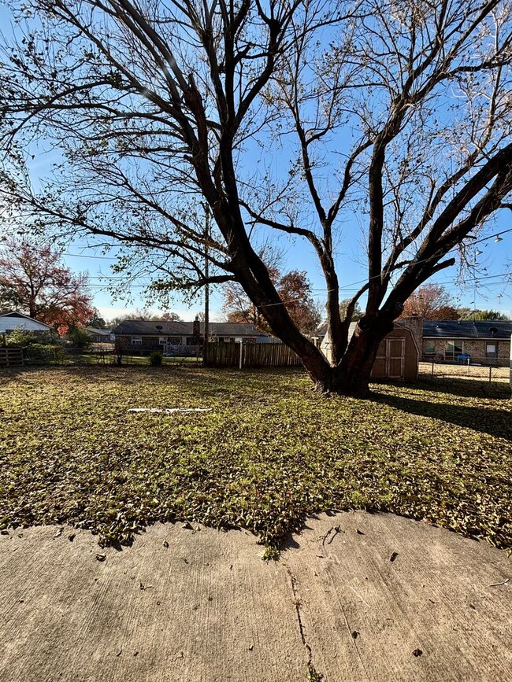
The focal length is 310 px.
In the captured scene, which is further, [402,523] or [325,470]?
[325,470]

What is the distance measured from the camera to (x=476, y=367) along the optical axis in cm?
1975

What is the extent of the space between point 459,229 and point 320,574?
281 inches

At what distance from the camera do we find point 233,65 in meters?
6.42

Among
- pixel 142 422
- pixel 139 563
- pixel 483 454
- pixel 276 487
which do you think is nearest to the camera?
pixel 139 563

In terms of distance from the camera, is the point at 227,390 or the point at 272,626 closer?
the point at 272,626

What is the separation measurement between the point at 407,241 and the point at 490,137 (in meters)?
2.42

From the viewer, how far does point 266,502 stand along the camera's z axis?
289cm

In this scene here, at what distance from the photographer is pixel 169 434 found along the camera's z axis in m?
4.80

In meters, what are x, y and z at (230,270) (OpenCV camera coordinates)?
(-0.65, -1.79, 7.82)

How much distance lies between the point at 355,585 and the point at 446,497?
166cm

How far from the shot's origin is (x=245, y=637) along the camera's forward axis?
1628 mm

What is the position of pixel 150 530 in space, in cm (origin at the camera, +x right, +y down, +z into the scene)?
(-85, 153, 250)

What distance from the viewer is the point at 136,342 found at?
32781 mm

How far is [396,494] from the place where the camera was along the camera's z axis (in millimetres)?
3111

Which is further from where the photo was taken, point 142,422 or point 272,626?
point 142,422

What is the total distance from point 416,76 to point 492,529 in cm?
819

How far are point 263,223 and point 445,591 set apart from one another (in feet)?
29.9

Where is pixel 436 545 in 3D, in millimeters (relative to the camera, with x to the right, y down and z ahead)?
(1393, 1578, 2389)

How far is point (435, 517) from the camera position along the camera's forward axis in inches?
108

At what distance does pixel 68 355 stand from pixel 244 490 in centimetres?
1658

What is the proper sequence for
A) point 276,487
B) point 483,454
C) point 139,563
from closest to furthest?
1. point 139,563
2. point 276,487
3. point 483,454

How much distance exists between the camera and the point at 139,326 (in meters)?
33.2
